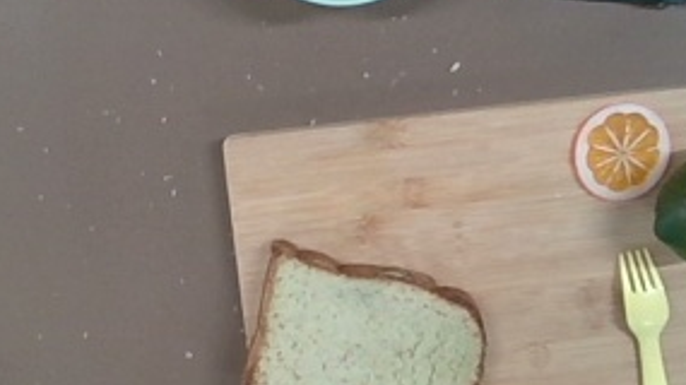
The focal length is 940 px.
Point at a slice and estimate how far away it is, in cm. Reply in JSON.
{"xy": [364, 347], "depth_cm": 56.0}
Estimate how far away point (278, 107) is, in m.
0.562
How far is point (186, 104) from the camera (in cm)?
56.2
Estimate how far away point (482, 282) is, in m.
0.571
